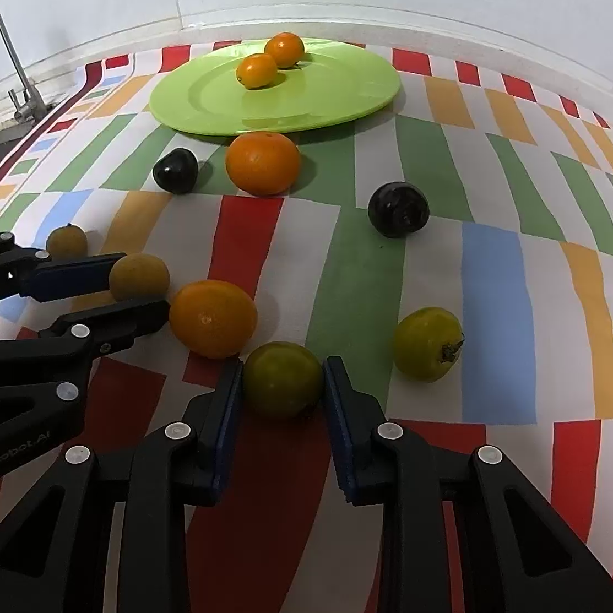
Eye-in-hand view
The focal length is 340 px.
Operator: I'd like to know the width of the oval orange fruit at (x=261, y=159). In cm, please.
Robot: Around 4.1 cm across.
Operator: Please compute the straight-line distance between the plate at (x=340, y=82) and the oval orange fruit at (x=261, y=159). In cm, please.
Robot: Just about 15.9 cm.
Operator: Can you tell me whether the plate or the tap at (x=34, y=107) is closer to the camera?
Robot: It looks like the plate is nearer.
